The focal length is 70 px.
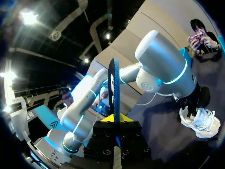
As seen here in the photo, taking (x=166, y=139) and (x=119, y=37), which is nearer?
(x=166, y=139)

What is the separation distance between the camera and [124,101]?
2.116m

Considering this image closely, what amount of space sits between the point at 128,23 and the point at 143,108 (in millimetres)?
2382

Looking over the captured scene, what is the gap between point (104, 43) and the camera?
492.8cm

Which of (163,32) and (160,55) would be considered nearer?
(160,55)

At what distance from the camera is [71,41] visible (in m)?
3.024

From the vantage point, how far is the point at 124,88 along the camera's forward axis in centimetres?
192.8

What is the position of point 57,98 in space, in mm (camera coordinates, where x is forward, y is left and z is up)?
(4530, 4957, -997)

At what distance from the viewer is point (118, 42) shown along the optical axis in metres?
1.981

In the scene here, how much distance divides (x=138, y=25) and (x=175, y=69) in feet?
7.767

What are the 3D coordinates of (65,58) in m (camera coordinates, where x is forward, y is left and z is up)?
(3.626, 3.318, 1.810)

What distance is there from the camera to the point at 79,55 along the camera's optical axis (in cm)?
446.1

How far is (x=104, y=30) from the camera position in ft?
13.141

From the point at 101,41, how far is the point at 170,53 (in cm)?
592.0

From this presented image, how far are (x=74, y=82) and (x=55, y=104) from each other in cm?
261.1

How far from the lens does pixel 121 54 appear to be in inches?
80.71
